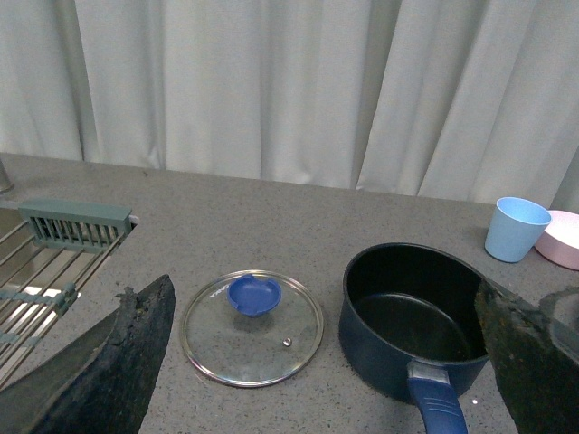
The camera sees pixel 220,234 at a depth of 0.579 metres.
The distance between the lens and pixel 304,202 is 0.680 metres.
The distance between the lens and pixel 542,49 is 0.569 metres.
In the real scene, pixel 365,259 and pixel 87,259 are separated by 0.469 metres, point to point.
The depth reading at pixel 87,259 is 0.609 metres.
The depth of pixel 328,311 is 0.457 metres.
